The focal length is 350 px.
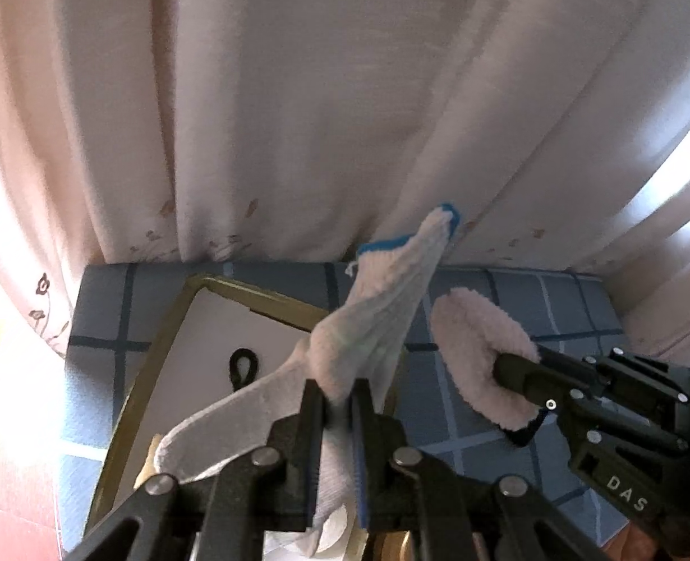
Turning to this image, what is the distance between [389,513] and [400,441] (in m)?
0.03

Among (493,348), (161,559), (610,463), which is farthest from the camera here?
(493,348)

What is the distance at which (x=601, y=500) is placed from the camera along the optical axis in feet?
0.93

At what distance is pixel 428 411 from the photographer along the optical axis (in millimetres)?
305

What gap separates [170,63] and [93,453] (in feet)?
0.99

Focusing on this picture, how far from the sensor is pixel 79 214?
24.8 centimetres

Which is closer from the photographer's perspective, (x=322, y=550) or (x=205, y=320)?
(x=322, y=550)

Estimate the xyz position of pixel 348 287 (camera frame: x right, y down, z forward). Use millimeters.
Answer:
(4, 7, 350)

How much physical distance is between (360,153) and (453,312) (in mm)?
174

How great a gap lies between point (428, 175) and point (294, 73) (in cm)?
13.1

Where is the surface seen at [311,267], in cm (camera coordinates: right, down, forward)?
(-3.5, -1.3, 35.2)

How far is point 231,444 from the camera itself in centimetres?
11.1

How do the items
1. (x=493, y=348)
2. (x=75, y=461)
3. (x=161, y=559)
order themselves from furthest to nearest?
1. (x=75, y=461)
2. (x=493, y=348)
3. (x=161, y=559)

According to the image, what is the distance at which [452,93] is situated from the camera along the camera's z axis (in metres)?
0.21

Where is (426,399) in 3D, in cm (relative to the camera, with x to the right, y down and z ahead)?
(8.0, 11.4, 31.1)

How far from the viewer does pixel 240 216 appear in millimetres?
288

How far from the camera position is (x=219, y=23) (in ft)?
0.41

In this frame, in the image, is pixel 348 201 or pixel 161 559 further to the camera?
pixel 348 201

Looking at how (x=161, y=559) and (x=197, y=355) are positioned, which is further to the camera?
(x=197, y=355)

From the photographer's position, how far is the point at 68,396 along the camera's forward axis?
22.1 cm

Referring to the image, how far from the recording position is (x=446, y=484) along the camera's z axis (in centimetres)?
6.5

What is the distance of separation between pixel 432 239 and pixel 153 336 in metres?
0.27

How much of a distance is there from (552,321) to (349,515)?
36.4 cm
